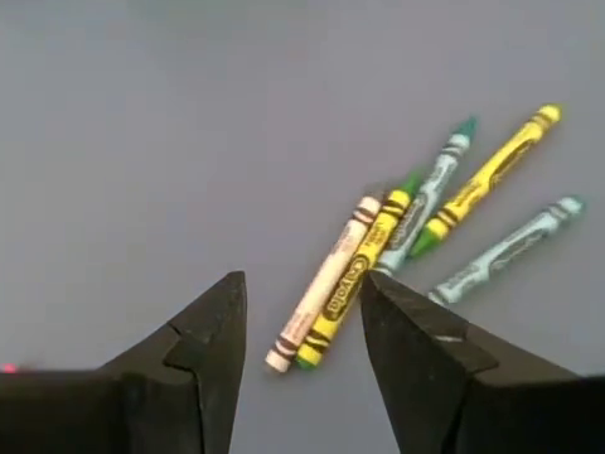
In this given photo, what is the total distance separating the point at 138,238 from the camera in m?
0.17

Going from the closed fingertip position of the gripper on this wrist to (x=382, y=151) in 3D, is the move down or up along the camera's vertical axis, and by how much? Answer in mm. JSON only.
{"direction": "up", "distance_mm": 51}

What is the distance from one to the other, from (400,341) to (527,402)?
33 mm

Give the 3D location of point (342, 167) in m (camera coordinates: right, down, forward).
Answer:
(0.017, -0.026, 0.182)

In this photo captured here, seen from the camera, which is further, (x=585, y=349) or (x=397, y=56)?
(x=397, y=56)

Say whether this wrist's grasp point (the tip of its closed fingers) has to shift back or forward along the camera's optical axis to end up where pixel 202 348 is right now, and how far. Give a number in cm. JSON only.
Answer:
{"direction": "back", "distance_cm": 4.5}

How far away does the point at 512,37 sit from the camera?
19.9 cm

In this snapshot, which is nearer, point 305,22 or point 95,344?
point 95,344

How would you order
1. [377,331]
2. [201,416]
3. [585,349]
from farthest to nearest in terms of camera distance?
[585,349], [377,331], [201,416]

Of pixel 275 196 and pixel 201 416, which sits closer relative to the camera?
pixel 201 416

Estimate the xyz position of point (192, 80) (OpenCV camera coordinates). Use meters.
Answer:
(-0.054, -0.072, 0.196)

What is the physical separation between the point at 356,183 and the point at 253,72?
0.07m

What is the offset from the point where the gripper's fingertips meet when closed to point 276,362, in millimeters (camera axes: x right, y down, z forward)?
(-11, 32, 43)

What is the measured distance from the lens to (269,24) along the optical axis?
0.20m

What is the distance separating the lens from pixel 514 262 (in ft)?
0.56

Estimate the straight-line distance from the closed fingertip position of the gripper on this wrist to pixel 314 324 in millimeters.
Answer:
52

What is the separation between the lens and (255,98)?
0.631 feet

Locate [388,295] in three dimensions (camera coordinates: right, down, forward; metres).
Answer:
(0.018, 0.015, 0.091)

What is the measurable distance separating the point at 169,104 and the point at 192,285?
0.09m

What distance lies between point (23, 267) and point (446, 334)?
0.581 ft

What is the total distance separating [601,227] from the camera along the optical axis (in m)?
0.17

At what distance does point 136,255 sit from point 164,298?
0.02m

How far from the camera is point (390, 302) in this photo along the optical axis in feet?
0.29

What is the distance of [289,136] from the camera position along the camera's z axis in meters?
0.19

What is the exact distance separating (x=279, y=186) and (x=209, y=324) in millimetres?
113

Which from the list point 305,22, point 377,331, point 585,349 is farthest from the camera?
point 305,22

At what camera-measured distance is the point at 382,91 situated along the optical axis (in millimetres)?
192
